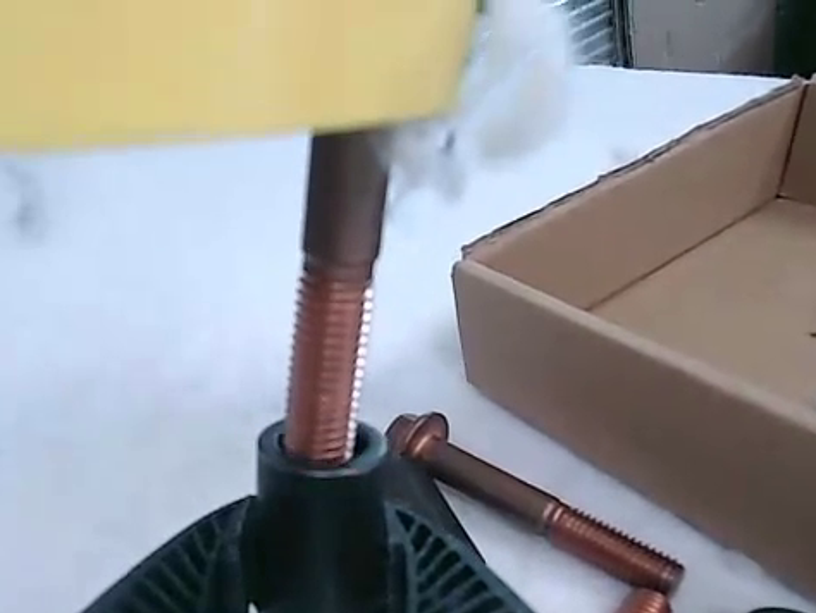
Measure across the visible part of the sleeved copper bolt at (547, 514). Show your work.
Real size ≈ 7.2 cm
Edge pixels: (397, 420), (671, 592)
Apparent size = sqrt((671 - 397)^2 + (592 - 420)^2) = 324 px
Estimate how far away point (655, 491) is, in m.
0.178
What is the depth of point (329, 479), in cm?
10.5
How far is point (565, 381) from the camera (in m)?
0.183
